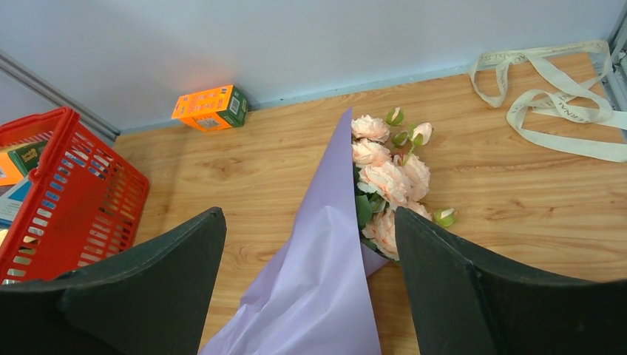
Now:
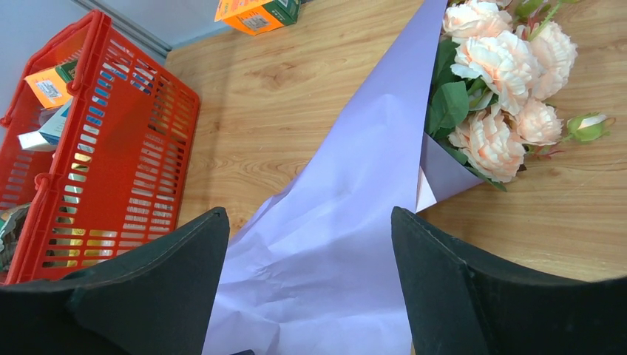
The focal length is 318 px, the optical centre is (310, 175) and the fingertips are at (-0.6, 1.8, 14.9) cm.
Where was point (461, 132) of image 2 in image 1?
[369, 227]
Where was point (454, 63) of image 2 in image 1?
[359, 181]
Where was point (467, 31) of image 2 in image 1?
[364, 161]
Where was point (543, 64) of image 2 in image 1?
[412, 180]
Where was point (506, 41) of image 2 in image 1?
[387, 169]
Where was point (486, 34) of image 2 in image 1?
[375, 163]
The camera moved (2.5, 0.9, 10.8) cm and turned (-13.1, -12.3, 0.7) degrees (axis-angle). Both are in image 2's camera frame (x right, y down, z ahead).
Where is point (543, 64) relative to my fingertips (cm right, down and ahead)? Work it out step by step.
Same point in image 1: (412, 180)
Lens distortion: small
Corrected for the turn = (412, 180) rotated by (13.1, 12.3, -0.7) degrees = (498, 101)
Shift in x = 498 - 543 = -45 px
Pixels from centre = 498 - 310 = 188 px
Depth = (focal length * move right - pixels from centre * move ahead) / shift = (318 * 2.5 - 188 * 10.8) / (-45) = (795 - 2030.4) / (-45) = -1235.4 / (-45) = 27.5 cm
Right of the camera ~ 20.4 cm
Down from the camera ~ -9.8 cm
From the fingertips = (right, down, depth) - fingertips = (20.4, -9.8, 27.5) - (-0.6, 1.8, 14.9) = (21.0, -11.6, 12.6) cm
Between the fingers? no
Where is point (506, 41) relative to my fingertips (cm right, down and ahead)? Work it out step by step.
Same point in image 1: (387, 169)
Lens distortion: small
Corrected for the turn = (387, 169) rotated by (13.1, 12.3, -0.7) degrees = (468, 89)
Shift in y = 89 - 41 = 48 px
Pixels from centre = 89 - 175 = -86 px
Depth = (focal length * move down - pixels from centre * move ahead) / shift = (318 * 0.9 - (-86) * 10.8) / 48 = (286.2 - (-928.8)) / 48 = 1215 / 48 = 25.3 cm
Right of the camera ~ 15.7 cm
Down from the camera ~ -10.8 cm
From the fingertips = (right, down, depth) - fingertips = (15.7, -10.8, 25.3) - (-0.6, 1.8, 14.9) = (16.3, -12.6, 10.4) cm
Between the fingers? no
